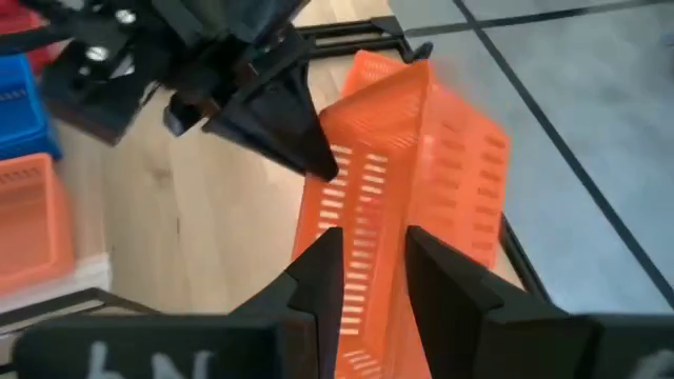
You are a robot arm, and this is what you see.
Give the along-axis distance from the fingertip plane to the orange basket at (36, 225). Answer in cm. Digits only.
19.5

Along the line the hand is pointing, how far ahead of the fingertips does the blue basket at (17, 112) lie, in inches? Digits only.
10.5

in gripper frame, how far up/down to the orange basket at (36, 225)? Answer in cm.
9.4 down

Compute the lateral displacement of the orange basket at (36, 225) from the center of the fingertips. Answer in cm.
30.3 left

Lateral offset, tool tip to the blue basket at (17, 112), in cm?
35.2 left

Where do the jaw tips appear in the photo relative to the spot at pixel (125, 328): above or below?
above

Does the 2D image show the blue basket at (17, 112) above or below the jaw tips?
above

